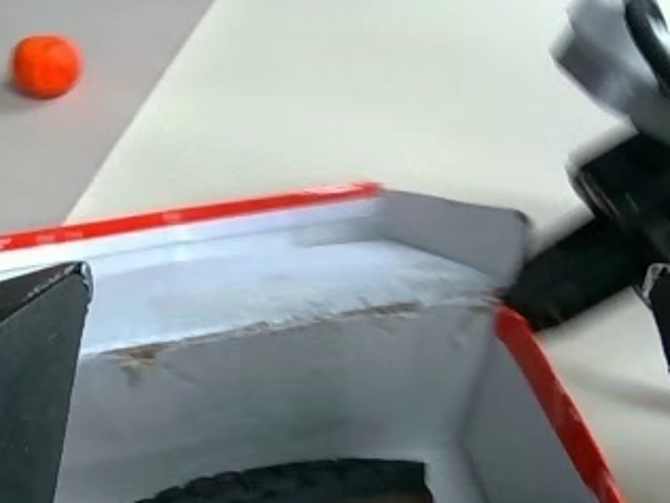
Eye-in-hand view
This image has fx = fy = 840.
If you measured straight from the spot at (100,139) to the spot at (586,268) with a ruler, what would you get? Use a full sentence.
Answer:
In the real scene, the spot at (100,139) and the spot at (586,268) are separated by 30.1 cm, point to point.
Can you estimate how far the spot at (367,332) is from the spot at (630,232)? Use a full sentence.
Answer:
distance from the spot at (630,232) to the spot at (367,332) is roughly 9.8 cm
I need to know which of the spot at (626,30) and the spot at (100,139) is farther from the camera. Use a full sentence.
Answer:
Between the spot at (626,30) and the spot at (100,139), the object deeper in the scene is the spot at (100,139).
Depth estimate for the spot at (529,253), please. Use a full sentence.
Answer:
The z-distance from the camera to the spot at (529,253) is 30.8 cm.
